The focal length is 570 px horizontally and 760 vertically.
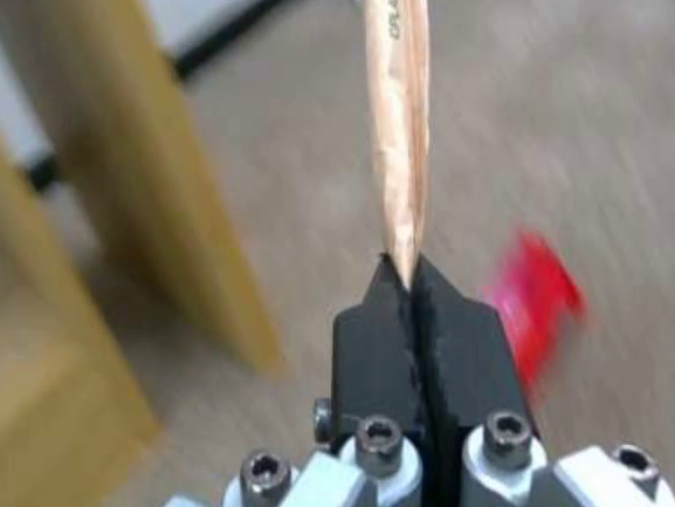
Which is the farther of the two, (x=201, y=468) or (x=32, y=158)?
(x=32, y=158)

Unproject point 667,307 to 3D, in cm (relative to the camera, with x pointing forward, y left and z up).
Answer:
(38.7, -23.1, -2.8)

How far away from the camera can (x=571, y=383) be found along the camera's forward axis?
1.237ft

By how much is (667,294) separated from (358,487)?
1.289 ft

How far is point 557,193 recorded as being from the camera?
0.512 m

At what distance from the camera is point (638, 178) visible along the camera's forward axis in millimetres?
486

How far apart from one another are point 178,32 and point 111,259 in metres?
0.490

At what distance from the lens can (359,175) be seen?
67.0 cm

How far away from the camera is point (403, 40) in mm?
132

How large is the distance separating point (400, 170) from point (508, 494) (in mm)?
63

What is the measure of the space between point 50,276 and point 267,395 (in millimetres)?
179

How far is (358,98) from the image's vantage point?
0.818m

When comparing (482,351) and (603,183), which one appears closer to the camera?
(482,351)

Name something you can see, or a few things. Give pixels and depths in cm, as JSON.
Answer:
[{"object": "stick", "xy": [397, 72], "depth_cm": 13.1}]

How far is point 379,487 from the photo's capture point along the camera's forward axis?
0.087 m

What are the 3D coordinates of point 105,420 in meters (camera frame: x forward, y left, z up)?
(0.426, 0.174, -0.095)

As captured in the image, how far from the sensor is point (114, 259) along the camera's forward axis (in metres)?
0.725

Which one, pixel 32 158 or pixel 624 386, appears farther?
pixel 32 158
